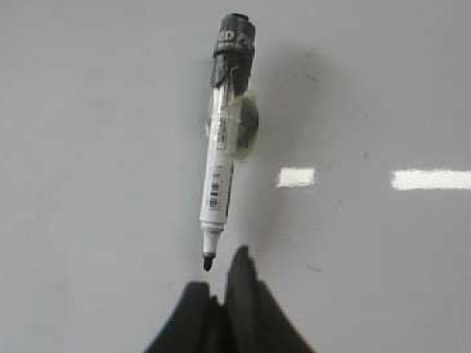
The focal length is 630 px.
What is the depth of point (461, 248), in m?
0.342
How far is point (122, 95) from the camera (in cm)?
35.4
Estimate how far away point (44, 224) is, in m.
0.347
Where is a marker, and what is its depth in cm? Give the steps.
Location: (224, 133)
Edges: (213, 260), (237, 13)
Size in pixels = sqrt((237 - 213)^2 + (260 - 13)^2) = 248 px
Physical size: about 12.8 cm
Distance from the camera = focal length * physical size / size in pixels = 630 * 12.8 / 248 = 32.5 cm
